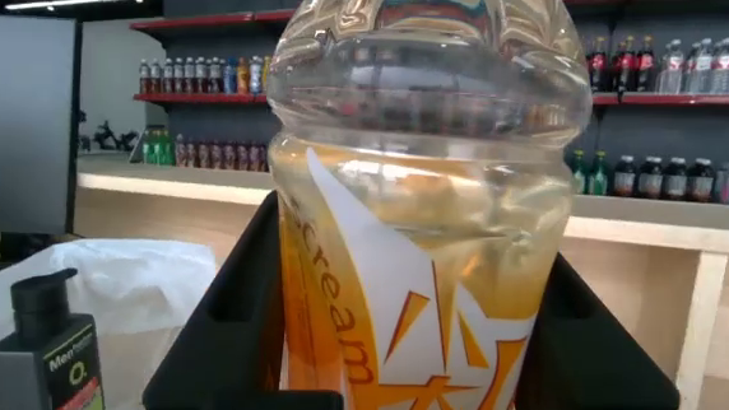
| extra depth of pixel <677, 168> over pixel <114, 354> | 1.1 m |
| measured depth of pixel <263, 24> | 1.9 m |
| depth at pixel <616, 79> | 1.6 m |
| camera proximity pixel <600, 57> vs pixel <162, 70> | Pixel <600, 57> |
